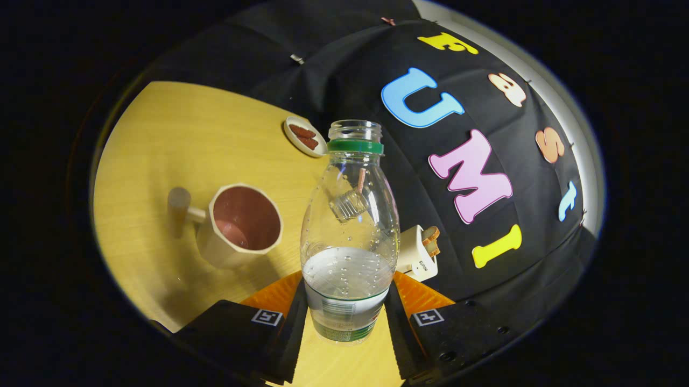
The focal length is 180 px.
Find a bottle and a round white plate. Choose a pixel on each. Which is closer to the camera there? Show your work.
Bottle: pixel (350, 226), depth ~ 8.8 cm
Round white plate: pixel (293, 120), depth ~ 64.0 cm
Comparison: 8.8 < 64.0
Answer: bottle
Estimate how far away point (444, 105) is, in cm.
54.0
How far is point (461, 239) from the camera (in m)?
0.607
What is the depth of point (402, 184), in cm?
66.5
